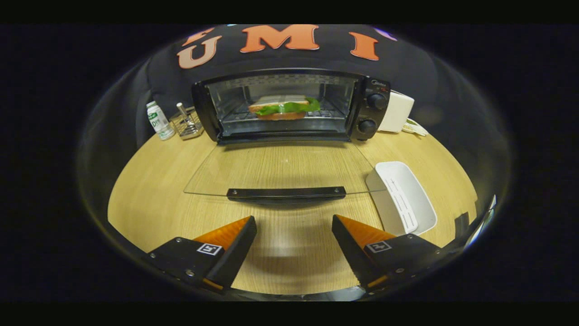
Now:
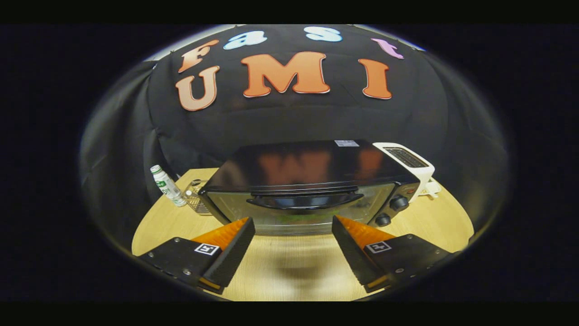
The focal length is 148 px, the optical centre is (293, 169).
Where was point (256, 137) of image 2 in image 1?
hidden
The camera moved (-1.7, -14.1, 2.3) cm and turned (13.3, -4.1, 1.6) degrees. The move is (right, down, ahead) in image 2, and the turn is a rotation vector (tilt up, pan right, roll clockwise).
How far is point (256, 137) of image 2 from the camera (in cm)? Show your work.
Match in image 1: hidden, so can't triangulate
Depth by eye ~ 66.5 cm
